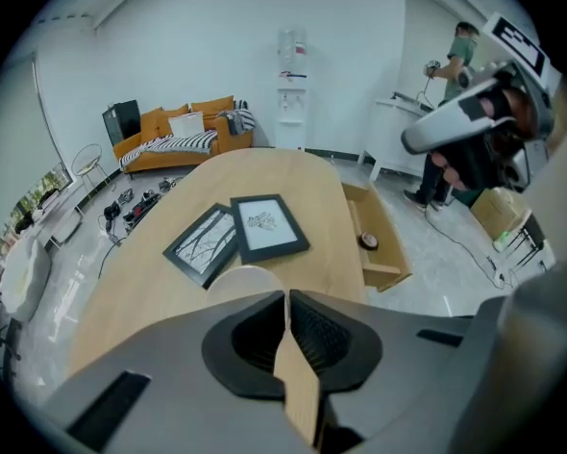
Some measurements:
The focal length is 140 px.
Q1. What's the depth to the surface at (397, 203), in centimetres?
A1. 105.9 cm

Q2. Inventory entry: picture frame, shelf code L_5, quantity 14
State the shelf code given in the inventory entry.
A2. L_5

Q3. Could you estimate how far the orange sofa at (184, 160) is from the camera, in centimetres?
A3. 112.8 cm

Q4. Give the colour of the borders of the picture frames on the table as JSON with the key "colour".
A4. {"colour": "black"}

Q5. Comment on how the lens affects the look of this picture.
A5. It is a wide fisheye view with curved distortion and dark, rounded corners.

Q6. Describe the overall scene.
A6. A gripper is held over a light wooden table with two dark picture frames on it, in a room with pale walls and a shiny grey floor. A sofa and a water dispenser stand along the back, and an open drawer juts out at the table's right side. On the right, a person stands near a white desk, and a hand holds another gripper-like device in the foreground.

